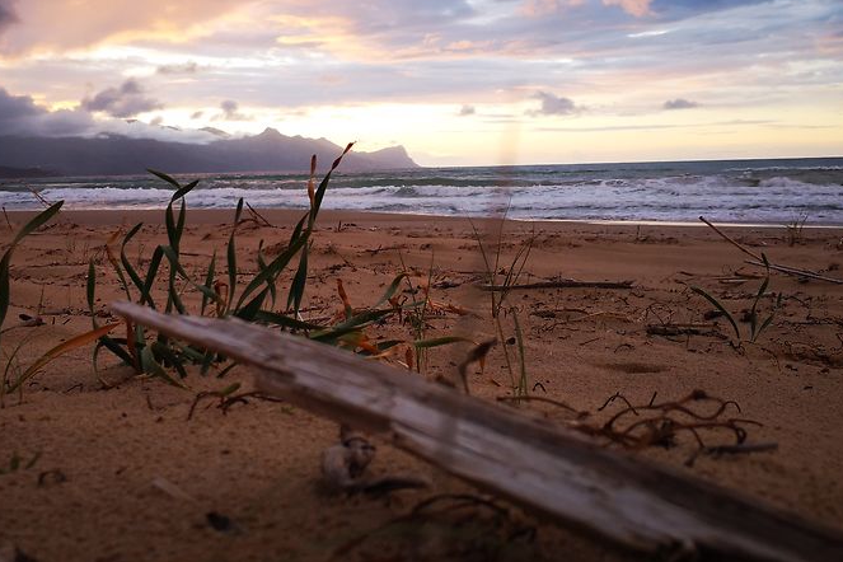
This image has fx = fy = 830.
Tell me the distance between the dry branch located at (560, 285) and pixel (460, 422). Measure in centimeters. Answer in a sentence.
Measured point to point, the dry branch located at (560, 285) and pixel (460, 422) are 111.2 cm apart.
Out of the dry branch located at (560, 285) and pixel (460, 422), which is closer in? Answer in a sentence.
The dry branch located at (560, 285) and pixel (460, 422) differ in depth, and the closer of them is pixel (460, 422).
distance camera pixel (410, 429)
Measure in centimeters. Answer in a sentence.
The camera is separated from pixel (410, 429) by 43.8 cm.
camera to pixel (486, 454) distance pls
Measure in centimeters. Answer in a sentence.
Measured from the camera, pixel (486, 454) is 42.5 cm away.
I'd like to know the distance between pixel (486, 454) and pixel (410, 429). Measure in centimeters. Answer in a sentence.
From pixel (486, 454) to pixel (410, 429) it is 4.2 cm.
